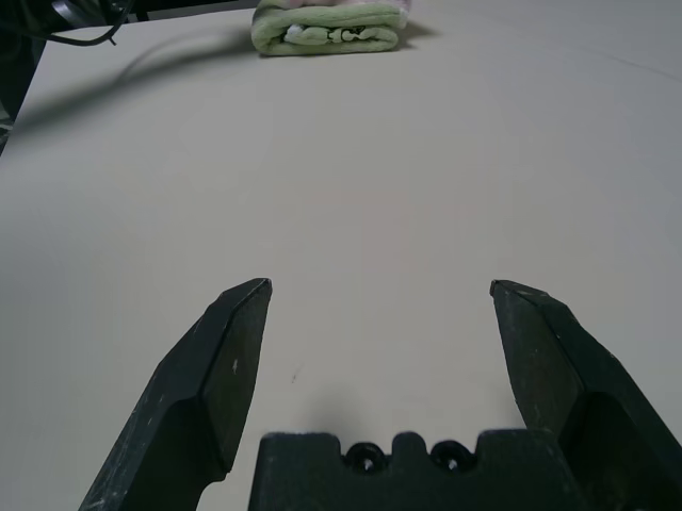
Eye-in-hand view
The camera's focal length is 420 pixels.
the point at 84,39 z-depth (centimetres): 52.2
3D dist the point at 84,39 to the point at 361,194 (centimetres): 48.3
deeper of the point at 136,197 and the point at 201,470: point at 136,197
